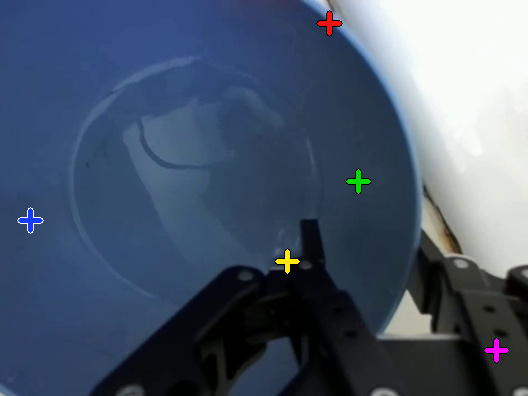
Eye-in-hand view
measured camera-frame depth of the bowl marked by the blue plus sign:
17 cm
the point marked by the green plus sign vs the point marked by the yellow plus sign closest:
The point marked by the green plus sign
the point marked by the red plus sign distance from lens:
12 cm
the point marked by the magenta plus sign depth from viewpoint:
8 cm
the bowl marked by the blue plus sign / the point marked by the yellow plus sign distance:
11 cm
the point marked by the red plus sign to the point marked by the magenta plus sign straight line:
10 cm
